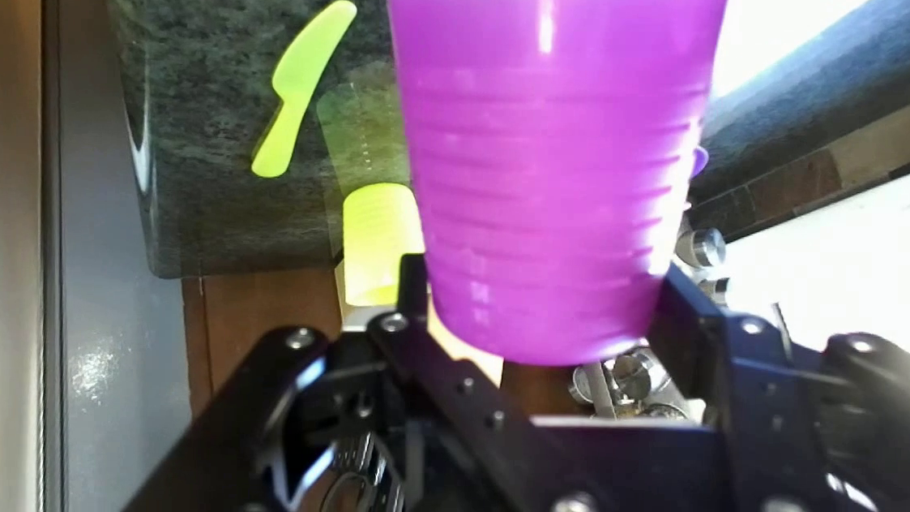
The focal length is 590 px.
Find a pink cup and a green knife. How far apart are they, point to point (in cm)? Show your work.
Pink cup: pixel (548, 155), depth ≈ 11.3 cm
Green knife: pixel (302, 91), depth ≈ 31.9 cm
Difference in the image plane ≈ 10.5 cm
Depth difference = 31.9 − 11.3 = 20.6 cm
Total distance = √(difference in the image plane² + depth difference²) = √(10.5² + 20.6²) = 23.1 cm
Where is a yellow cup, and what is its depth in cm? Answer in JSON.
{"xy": [379, 244], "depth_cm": 44.7}
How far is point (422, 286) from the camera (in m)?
0.14
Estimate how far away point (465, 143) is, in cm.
11.9
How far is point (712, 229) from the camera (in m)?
0.67
